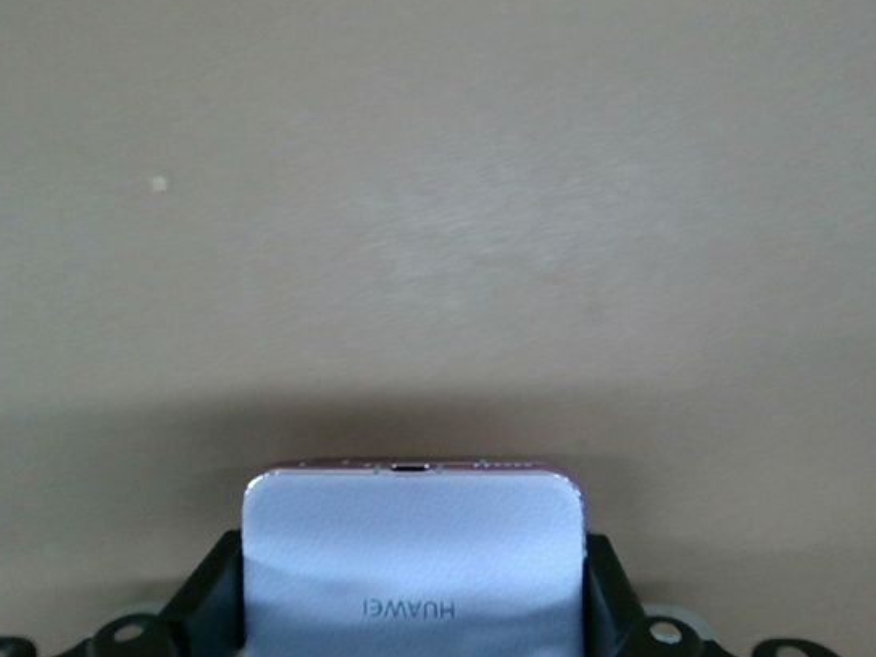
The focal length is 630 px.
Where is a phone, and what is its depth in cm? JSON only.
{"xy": [402, 578], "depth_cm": 12.8}
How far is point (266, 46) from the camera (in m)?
0.151
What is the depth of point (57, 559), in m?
0.146
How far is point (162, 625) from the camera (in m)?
0.113
